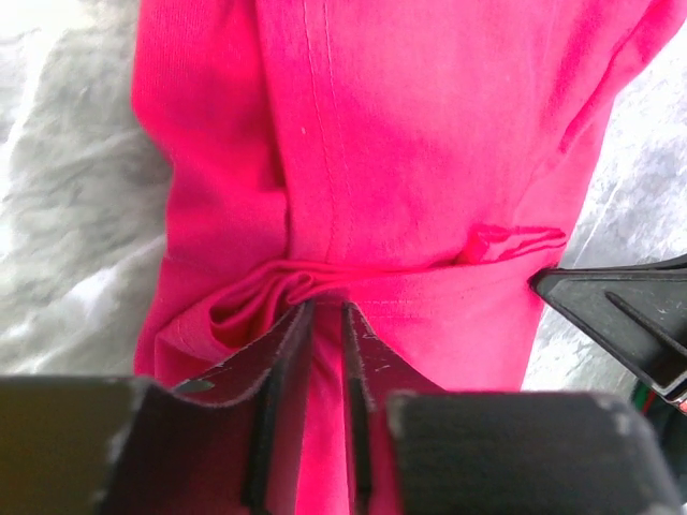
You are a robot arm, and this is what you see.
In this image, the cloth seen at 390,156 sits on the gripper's right.
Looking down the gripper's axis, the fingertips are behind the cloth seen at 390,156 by 36 mm.
